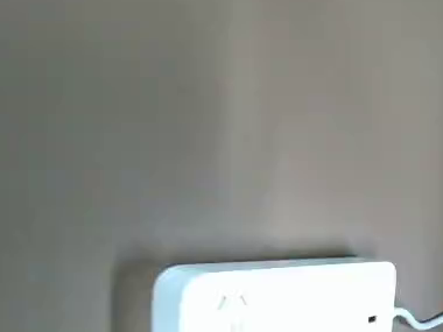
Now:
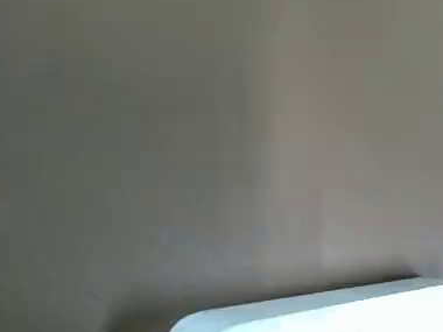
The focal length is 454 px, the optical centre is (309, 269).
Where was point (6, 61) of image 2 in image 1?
[56, 80]
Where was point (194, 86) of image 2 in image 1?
[183, 100]
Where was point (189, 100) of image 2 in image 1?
[179, 110]
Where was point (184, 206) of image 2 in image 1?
[171, 187]
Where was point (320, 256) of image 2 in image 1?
[273, 232]
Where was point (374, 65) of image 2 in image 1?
[327, 85]
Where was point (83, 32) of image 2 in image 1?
[107, 60]
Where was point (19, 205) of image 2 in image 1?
[59, 179]
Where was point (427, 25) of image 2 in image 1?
[375, 52]
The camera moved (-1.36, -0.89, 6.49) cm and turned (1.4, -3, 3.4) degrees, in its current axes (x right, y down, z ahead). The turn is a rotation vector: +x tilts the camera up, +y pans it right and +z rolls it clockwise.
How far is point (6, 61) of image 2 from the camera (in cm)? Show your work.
Match in image 1: (56, 80)
Lens distortion: too large to triangulate
Depth ≈ 12.1 cm
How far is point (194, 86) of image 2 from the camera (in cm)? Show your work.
Match in image 1: (183, 100)
Lens distortion: small
With the camera's turn undone = (183, 100) rotated by (-1.4, 3, -3.4) degrees = (200, 122)
Disparity in y = 122 - 86 = 36 px
Pixels from centre = 122 - 269 = -147 px
Depth = (focal length × move down - pixels from centre × move ahead) / disparity = (454 × (-0.89) - (-147) × 6.49) / 36 = (-404.06 - (-954.03)) / 36 = 549.97 / 36 = 15.3 cm
